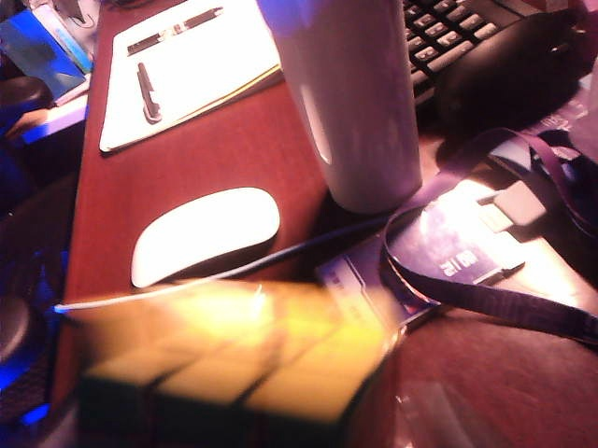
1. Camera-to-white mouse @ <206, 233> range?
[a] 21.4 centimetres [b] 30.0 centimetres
b
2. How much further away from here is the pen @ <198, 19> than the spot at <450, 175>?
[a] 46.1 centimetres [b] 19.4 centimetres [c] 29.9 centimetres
c
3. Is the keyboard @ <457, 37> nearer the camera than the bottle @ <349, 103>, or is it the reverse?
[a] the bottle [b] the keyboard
a
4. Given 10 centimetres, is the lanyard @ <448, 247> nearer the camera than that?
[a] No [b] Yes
a
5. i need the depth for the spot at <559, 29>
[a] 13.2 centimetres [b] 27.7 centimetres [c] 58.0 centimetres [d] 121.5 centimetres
b
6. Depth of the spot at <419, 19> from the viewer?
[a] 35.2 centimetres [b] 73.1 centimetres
a
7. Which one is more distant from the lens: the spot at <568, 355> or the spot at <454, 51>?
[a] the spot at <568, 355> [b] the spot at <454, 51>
b
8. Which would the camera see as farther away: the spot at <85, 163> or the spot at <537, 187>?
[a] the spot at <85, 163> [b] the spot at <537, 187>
a
